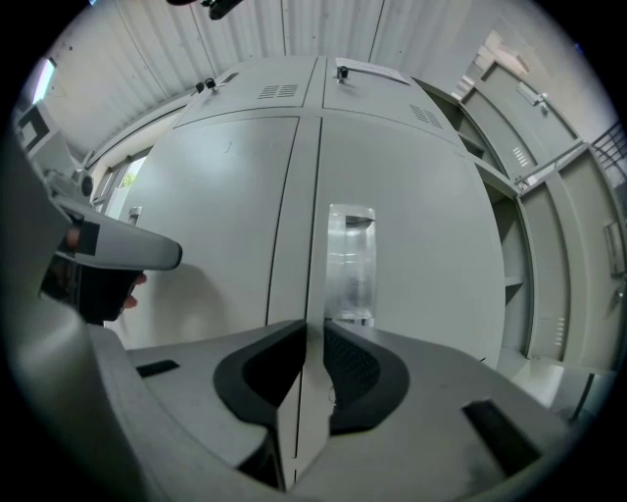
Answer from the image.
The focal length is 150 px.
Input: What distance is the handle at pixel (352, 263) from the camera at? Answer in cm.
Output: The depth is 13.1 cm.
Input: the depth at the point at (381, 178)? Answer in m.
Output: 0.145 m from the camera.
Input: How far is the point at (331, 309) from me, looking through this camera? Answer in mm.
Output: The point at (331, 309) sits about 123 mm away.
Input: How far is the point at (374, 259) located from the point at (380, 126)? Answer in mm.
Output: Approximately 196 mm.
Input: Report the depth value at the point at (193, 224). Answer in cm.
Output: Somewhere near 12.1 cm.
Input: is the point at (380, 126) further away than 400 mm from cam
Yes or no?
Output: no
